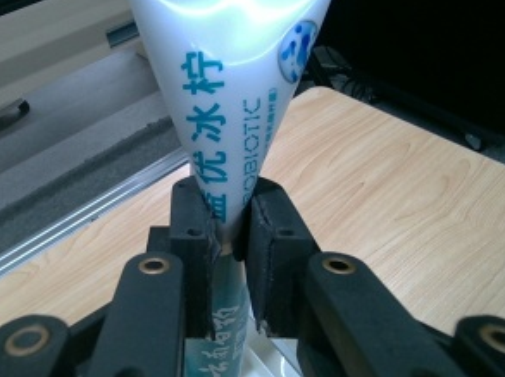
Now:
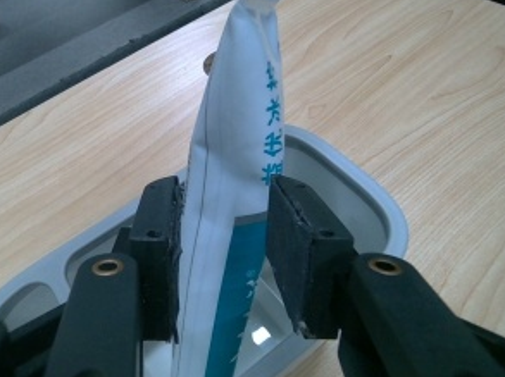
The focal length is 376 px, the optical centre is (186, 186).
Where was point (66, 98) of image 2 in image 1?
[115, 215]
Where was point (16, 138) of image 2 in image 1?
[78, 249]
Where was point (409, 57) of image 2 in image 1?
[377, 184]
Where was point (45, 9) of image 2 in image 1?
[72, 96]
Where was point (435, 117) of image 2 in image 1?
[397, 236]
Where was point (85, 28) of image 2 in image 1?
[107, 113]
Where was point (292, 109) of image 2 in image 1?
hidden
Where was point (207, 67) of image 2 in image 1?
hidden
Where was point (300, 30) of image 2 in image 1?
[294, 159]
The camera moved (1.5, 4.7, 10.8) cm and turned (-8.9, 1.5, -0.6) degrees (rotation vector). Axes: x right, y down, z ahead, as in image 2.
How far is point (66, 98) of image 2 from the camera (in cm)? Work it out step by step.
In image 1: (115, 215)
Lens distortion: small
Without the rotation = (115, 215) rotated by (8.9, -1.5, 0.6) degrees = (105, 156)
Disparity in y = 156 − 98 = 58 px
Pixels from centre = 156 − 186 = -30 px
Depth = (focal length × move down − pixels from centre × move ahead) ÷ disparity = (376 × 4.7 − (-30) × 10.8) ÷ 58 = (1767.2 − (-324)) ÷ 58 = 2091.2 ÷ 58 = 36.1 cm
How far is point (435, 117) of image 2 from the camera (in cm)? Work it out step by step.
In image 1: (397, 236)
Lens distortion: small
Without the rotation = (397, 236) rotated by (8.9, -1.5, 0.6) degrees = (382, 179)
Disparity in y = 179 − 117 = 62 px
Pixels from centre = 179 − 186 = -7 px
Depth = (focal length × move down − pixels from centre × move ahead) ÷ disparity = (376 × 4.7 − (-7) × 10.8) ÷ 62 = (1767.2 − (-75.6)) ÷ 62 = 1842.8 ÷ 62 = 29.7 cm
